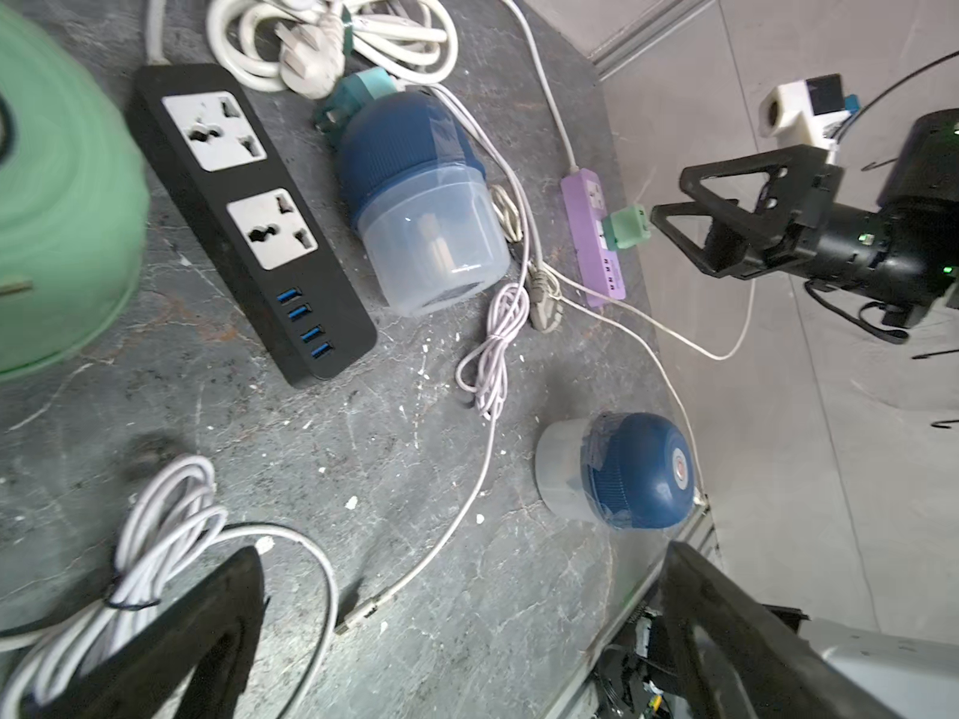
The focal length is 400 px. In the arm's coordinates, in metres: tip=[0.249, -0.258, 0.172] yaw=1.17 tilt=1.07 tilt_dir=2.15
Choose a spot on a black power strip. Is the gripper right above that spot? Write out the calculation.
Black power strip: at (190, 116)
Where the gripper would land: (241, 537)
Error right in the picture ≈ -0.064 m
Error up in the picture ≈ 0.175 m
Picture right, in the arm's axes = (cos(yaw), sin(yaw)) = (cos(1.17), sin(1.17)) = (0.390, 0.921)
Picture up, in the arm's axes = (-sin(yaw), cos(yaw)) = (-0.921, 0.390)
Move = error right · picture right + error up · picture up = -0.064 · (0.390, 0.921) + 0.175 · (-0.921, 0.390) = (-0.186, 0.009) m
New position = tip + move = (0.249, -0.258) + (-0.186, 0.009) = (0.063, -0.249) m
Distance to move = √((-0.186)² + 0.009²) = 0.186 m
Lined up (within 0.02 m)? 0.186 ≥ 0.02, so no
